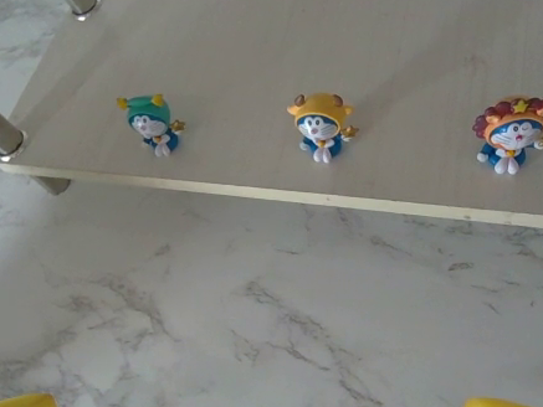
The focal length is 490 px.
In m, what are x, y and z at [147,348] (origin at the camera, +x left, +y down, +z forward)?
(0.093, 0.108, 0.356)

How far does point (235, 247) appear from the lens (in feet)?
1.248

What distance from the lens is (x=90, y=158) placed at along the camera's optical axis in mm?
376

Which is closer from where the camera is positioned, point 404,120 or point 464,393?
point 464,393

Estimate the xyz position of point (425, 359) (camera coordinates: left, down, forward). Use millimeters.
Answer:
(-98, 99, 307)

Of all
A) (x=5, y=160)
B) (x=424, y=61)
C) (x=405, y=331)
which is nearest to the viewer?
(x=405, y=331)

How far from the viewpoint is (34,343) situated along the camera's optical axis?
0.382 metres

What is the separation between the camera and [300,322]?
0.339 metres

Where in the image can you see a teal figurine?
(153,120)

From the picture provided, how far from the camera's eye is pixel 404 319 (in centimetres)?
32.2

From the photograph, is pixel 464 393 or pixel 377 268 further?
pixel 377 268

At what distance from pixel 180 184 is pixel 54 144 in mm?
127

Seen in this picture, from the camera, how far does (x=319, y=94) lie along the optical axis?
295 mm

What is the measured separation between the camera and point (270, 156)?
0.333 m

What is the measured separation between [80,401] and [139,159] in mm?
185

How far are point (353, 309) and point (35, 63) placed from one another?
0.464 meters

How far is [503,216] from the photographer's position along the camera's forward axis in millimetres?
278

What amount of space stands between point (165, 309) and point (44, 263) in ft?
0.434
